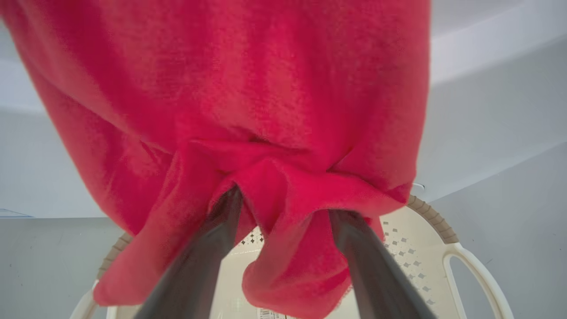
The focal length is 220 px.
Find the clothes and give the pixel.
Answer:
(248, 111)

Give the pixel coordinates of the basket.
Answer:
[414,253]

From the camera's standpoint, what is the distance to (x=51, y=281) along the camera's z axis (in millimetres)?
264

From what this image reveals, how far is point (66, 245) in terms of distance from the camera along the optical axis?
0.936 feet

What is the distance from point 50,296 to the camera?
10.13 inches
